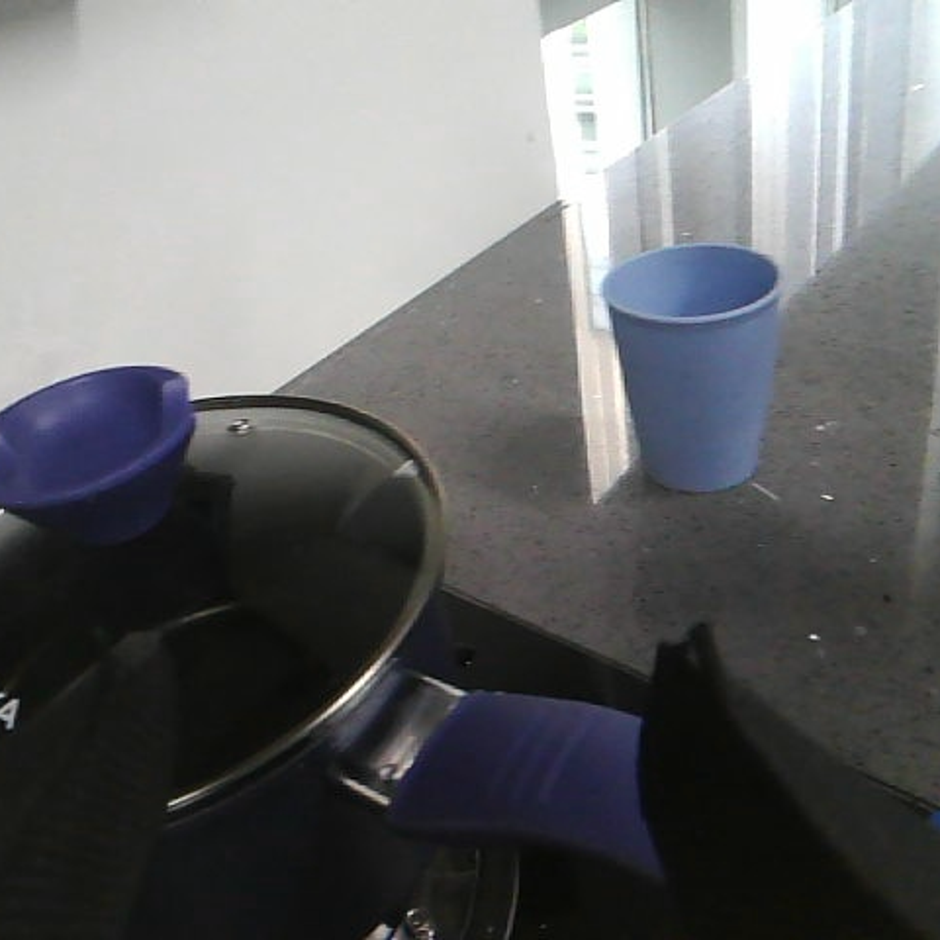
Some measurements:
Operator: need width of the light blue ribbed cup
Robot: I'd put it at 67 mm.
Operator: Give the depth of the light blue ribbed cup relative to the camera.
Robot: It's 448 mm away.
Operator: What length does the light blue ribbed cup have?
Robot: Roughly 122 mm at its longest.
